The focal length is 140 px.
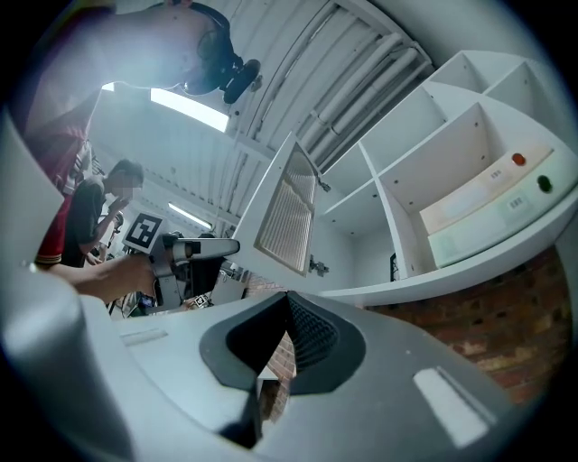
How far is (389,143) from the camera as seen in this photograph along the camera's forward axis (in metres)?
0.496

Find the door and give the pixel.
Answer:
(287,212)

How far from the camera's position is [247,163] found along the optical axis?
5.968 feet

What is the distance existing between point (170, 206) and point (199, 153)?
5.932ft

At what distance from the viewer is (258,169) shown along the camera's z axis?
1.867 m

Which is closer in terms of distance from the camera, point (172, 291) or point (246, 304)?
point (246, 304)

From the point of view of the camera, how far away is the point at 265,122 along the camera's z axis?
1340 mm

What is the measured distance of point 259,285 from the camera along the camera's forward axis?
5.451 ft

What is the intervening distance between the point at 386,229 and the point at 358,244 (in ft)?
0.497

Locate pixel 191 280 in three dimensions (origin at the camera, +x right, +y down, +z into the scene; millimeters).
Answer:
(-173, 93, 198)

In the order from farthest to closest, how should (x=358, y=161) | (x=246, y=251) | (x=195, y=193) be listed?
(x=195, y=193)
(x=358, y=161)
(x=246, y=251)

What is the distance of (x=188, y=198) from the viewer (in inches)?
99.38

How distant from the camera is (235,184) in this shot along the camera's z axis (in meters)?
2.183

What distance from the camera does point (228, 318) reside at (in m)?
0.062

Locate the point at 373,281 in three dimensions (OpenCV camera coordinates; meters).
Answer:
(0.319, 0.213, 0.458)

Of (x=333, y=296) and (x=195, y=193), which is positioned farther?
(x=195, y=193)

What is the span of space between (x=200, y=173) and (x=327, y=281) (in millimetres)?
2629

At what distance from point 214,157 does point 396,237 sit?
7.660 ft
